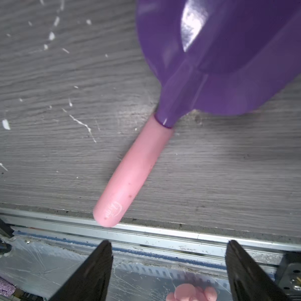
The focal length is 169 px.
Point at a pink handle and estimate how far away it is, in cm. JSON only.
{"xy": [133, 171], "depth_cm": 11.2}
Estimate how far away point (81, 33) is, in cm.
9.1
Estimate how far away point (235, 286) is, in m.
0.083
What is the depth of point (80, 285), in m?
0.063
